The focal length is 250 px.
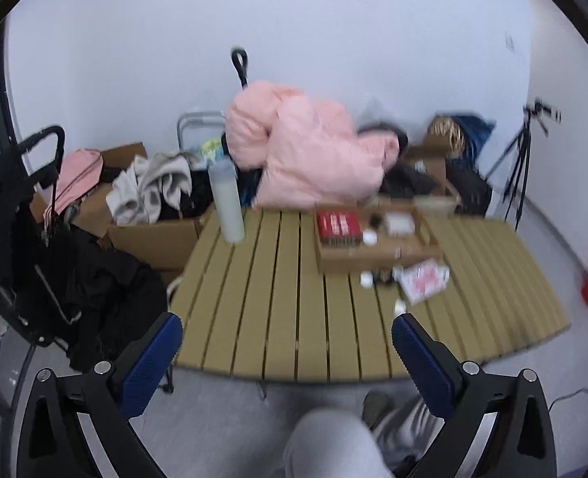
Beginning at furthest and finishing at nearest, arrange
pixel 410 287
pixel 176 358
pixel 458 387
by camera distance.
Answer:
pixel 410 287, pixel 176 358, pixel 458 387

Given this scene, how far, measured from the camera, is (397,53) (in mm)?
830

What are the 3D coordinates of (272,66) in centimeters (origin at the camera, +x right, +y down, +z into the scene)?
(-8.5, -76.2, 90.2)

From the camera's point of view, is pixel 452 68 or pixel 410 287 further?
pixel 452 68

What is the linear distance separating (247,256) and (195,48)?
98.9 cm

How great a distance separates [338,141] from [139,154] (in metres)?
1.057

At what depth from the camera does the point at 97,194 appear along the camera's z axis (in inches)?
35.94

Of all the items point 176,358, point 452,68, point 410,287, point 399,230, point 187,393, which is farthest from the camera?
point 452,68

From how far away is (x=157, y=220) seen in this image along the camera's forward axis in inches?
30.00

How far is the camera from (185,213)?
2.470ft

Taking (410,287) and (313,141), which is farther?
(313,141)

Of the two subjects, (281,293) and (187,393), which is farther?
(187,393)

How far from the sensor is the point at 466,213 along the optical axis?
0.765 metres

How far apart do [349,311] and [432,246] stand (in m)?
0.286

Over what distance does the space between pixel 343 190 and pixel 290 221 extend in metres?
0.179

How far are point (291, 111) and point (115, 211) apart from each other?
0.667 metres

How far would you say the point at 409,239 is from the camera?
0.652 metres

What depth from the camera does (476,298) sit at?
48.8cm

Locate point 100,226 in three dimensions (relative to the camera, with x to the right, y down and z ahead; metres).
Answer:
(-0.802, -0.057, 0.805)

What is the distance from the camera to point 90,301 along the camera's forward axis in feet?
1.771

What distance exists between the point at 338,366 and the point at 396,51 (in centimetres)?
122.9

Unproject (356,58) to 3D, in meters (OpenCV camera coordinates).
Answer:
(0.284, -0.800, 0.869)

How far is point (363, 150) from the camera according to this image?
75.1cm
